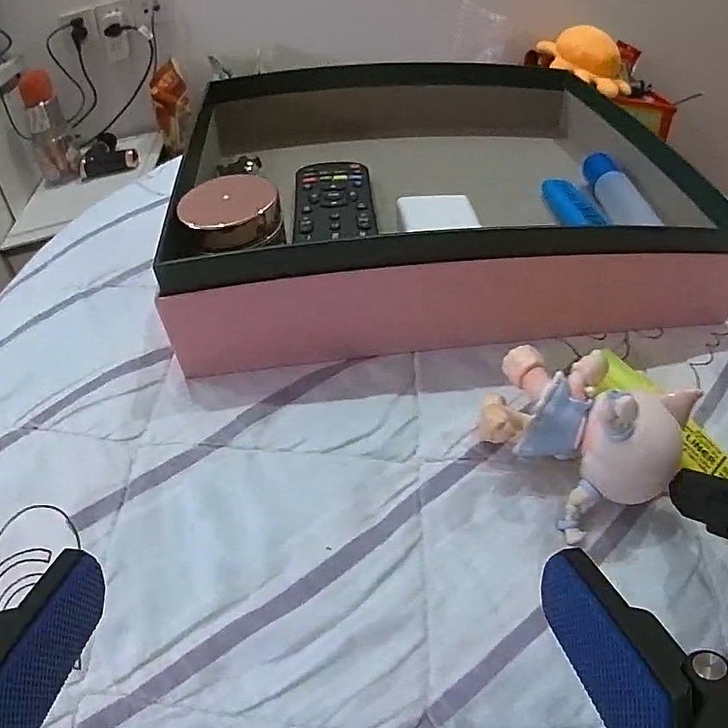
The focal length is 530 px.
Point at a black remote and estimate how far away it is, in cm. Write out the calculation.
Location: (332, 192)
Edges: (295, 204), (372, 198)
Size in pixels = √((372 - 295)² + (204 - 198)²) = 77 px
Actual size ≈ 4.2 cm
Depth = focal length × actual size / size in pixels = 530 × 4.2 / 77 = 28.9 cm
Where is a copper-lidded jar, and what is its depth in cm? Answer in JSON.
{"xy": [232, 212], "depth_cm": 20.8}
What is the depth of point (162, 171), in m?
0.356
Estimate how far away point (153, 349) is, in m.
0.237
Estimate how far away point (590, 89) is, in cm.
30.5
